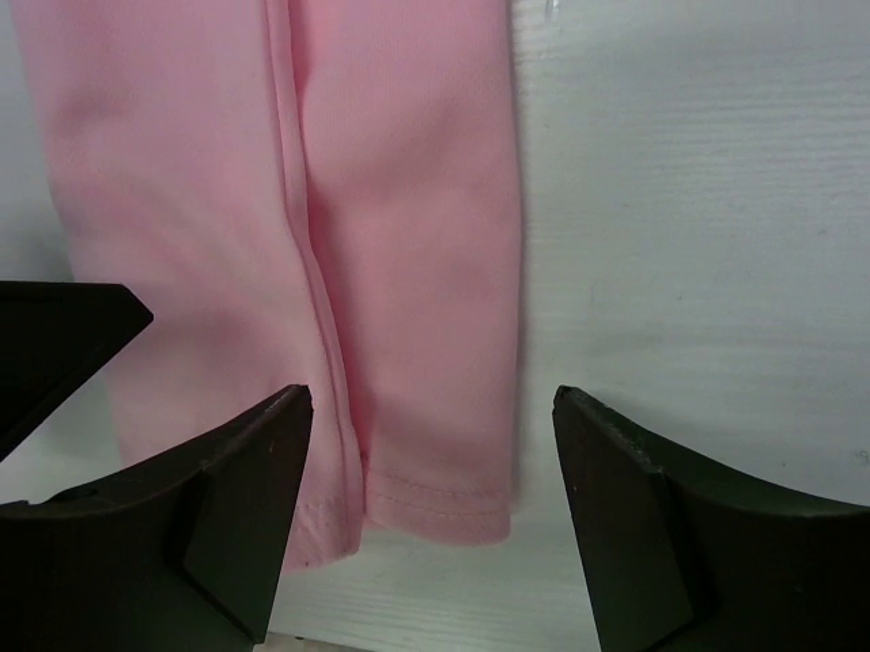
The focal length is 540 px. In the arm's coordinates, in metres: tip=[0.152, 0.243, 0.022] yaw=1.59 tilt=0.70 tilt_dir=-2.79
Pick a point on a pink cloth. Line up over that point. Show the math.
Pink cloth: pixel (288, 169)
Going straight down, the gripper lands at: (449, 376)
Gap right in the image ≈ -0.046 m
Gap up in the image ≈ 0.064 m
Image right, in the arm's axes = (cos(yaw), sin(yaw)) = (cos(1.59), sin(1.59)) = (-0.019, 1.000)
Image up, in the arm's axes = (-sin(yaw), cos(yaw)) = (-1.000, -0.019)
Move = gap right × image right + gap up × image up = -0.046 × (-0.019, 1.000) + 0.064 × (-1.000, -0.019) = (-0.063, -0.047) m
Target = tip + move = (0.152, 0.243) + (-0.063, -0.047) = (0.089, 0.196) m
Distance to move = √((-0.063)² + (-0.047)²) = 0.079 m
Lined up before the move (within 0.02 m)? 0.079 ≥ 0.02, so no
